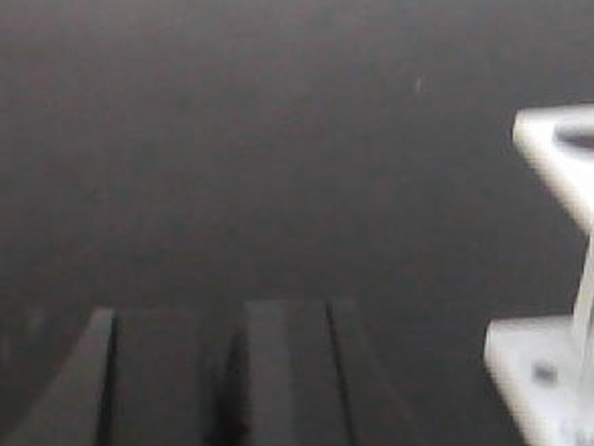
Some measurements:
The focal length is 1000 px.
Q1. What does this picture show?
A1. It shows a blurry close view of a dark surface with a gripper's dark fingers at the bottom and part of a white object at the right.

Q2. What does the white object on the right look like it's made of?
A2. Probably white plastic

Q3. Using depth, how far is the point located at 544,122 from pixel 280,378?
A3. 24.9 cm

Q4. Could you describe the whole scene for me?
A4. A plain, dark grey surface fills most of the view, and the image is rather blurry. Two dark gripper fingers reach in from the bottom edge, left of center. On the right, a white object with an upper and a lower flat part is partly cut off by the edge of the photo.

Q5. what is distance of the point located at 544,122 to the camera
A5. 33.0 cm

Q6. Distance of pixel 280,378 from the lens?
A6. 10.0 cm

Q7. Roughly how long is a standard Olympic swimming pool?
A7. An Olympic swimming pool is 50 meters long.

